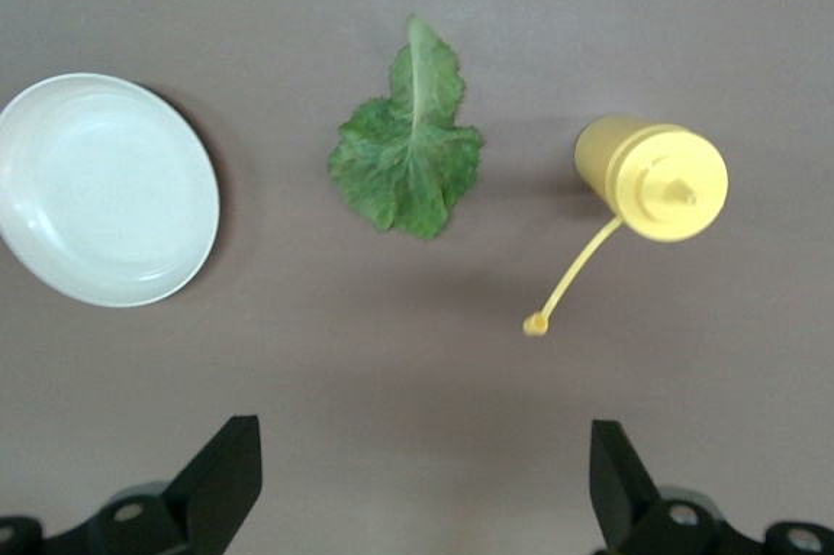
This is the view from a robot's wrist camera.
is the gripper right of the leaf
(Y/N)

Y.

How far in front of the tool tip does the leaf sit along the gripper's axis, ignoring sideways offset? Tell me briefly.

305 mm more.

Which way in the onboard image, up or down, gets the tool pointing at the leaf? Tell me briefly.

Looks like up.

